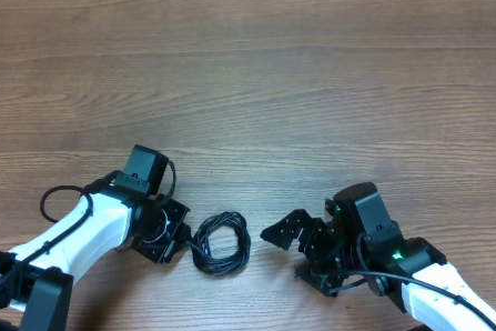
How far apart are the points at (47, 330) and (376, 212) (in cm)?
42.5
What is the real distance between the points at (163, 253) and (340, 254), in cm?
26.7
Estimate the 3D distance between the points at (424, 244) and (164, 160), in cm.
37.0
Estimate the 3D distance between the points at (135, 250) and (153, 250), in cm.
3.4
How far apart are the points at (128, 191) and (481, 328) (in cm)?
42.4
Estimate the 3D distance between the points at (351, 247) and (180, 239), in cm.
26.6
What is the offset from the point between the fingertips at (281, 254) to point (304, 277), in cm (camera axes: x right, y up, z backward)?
3.8, -3.6, 0.2
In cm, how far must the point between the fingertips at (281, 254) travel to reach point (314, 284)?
7.1
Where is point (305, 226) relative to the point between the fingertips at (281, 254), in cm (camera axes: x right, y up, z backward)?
2.8, 5.7, 7.2
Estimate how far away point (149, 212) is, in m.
0.692
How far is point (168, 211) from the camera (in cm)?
81.4
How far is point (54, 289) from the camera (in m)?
0.438
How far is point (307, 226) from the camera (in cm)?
76.4
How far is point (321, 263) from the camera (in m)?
0.746
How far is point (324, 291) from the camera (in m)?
0.794
